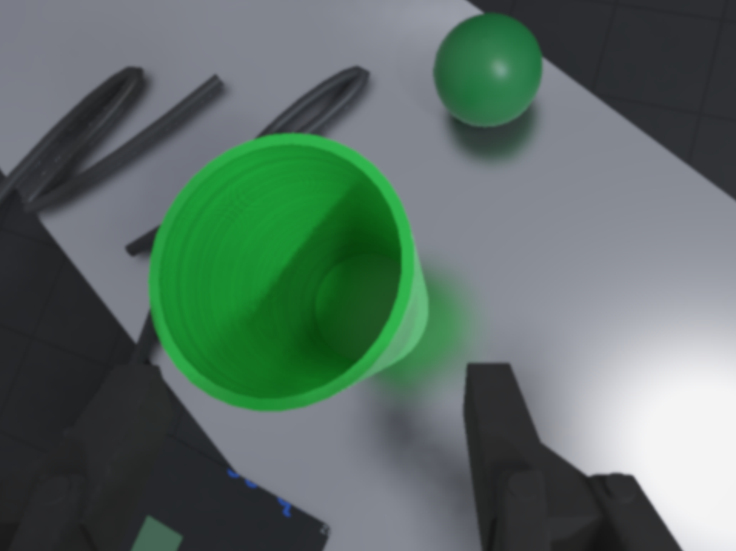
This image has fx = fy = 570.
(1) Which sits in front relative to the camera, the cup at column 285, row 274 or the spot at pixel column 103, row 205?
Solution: The cup at column 285, row 274.
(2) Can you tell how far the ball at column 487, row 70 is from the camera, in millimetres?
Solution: Roughly 200 millimetres.
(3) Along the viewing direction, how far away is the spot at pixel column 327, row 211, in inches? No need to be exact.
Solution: Roughly 8 inches.
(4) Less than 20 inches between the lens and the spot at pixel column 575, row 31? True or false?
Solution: True.
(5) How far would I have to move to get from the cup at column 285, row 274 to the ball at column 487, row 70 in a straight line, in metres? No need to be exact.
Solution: Roughly 0.10 metres.
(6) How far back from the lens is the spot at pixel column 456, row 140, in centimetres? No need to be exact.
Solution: Roughly 24 centimetres.
